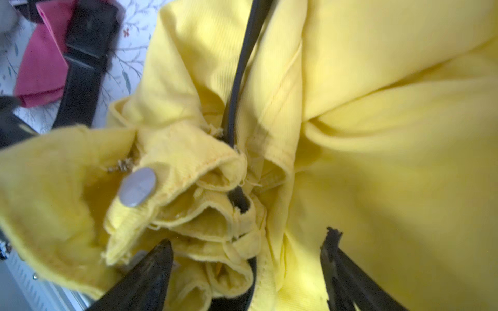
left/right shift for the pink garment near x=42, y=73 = 0.301 m left
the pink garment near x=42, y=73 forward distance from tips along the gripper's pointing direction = 0.209 m
